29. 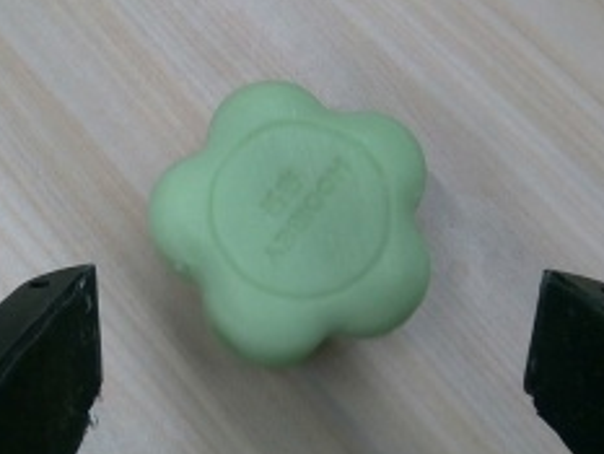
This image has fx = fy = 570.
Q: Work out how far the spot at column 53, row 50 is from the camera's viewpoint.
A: 6.3 inches
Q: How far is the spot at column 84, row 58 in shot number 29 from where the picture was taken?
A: 6.3 inches
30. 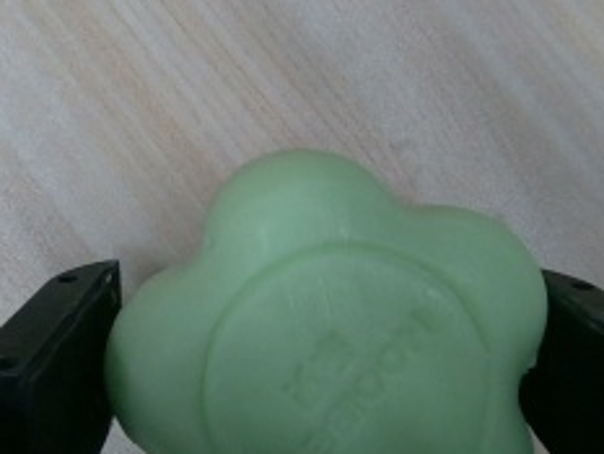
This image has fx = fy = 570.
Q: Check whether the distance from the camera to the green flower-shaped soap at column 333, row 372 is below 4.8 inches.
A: Yes
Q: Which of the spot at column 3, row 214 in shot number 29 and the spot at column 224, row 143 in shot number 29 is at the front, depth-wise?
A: The spot at column 224, row 143 in shot number 29
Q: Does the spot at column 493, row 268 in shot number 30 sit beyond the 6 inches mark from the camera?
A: No
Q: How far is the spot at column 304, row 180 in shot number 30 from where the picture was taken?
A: 2.6 inches
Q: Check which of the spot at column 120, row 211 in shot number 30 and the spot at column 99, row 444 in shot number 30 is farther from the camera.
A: The spot at column 120, row 211 in shot number 30
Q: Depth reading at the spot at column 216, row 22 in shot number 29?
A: 6.5 inches
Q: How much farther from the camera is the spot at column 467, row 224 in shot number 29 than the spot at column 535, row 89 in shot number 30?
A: 1.9 inches
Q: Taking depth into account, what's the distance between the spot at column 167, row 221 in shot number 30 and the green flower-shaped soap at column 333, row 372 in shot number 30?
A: 2.1 inches
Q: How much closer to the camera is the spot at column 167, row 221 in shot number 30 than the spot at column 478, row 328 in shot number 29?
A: 2.0 inches
